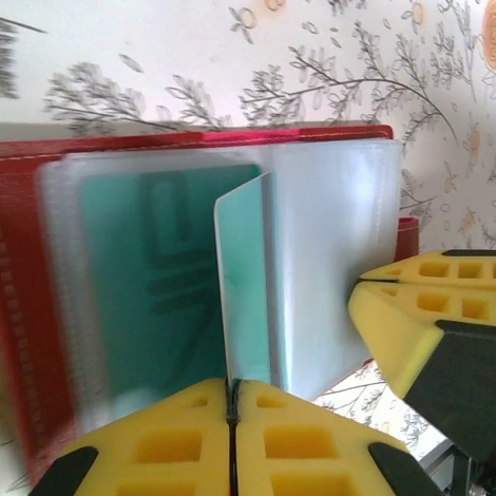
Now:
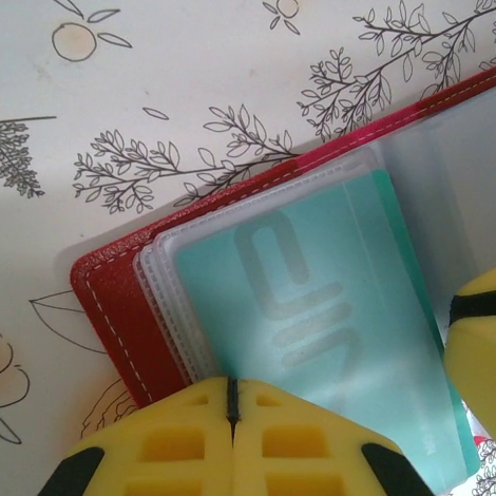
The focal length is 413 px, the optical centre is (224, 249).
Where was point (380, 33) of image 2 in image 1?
[304, 66]
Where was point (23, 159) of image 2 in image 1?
[5, 59]
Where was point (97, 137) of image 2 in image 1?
[76, 65]
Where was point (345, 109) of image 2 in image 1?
[272, 114]
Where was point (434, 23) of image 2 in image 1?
[339, 74]
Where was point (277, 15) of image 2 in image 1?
[238, 22]
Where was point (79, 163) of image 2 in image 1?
[55, 81]
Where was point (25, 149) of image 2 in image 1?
[10, 50]
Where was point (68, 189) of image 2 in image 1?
[37, 101]
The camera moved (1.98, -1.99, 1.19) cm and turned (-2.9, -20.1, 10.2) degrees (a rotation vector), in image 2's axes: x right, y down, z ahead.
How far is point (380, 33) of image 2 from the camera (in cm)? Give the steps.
In image 1: (304, 66)
Lens distortion: small
Without the rotation = (304, 66) rotated by (2.9, 20.1, -10.2) degrees = (432, -13)
Parallax in x = 432 - 380 = 52 px
Pixels from centre = 432 - 224 = 208 px
Depth = (focal length * move right - pixels from centre * move ahead) / parallax = (413 * 1.98 - 208 * 1.19) / 52 = (817.74 - 247.52) / 52 = 570.22 / 52 = 11.0 cm
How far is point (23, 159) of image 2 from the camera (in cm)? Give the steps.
In image 1: (5, 59)
Lens distortion: small
Without the rotation = (5, 59) rotated by (2.9, 20.1, -10.2) degrees = (136, 84)
Parallax in x = 136 - 23 = 113 px
Pixels from centre = 136 - 224 = -88 px
Depth = (focal length * move right - pixels from centre * move ahead) / parallax = (413 * 1.98 - (-88) * 1.19) / 113 = (817.74 - (-104.72)) / 113 = 922.46 / 113 = 8.2 cm
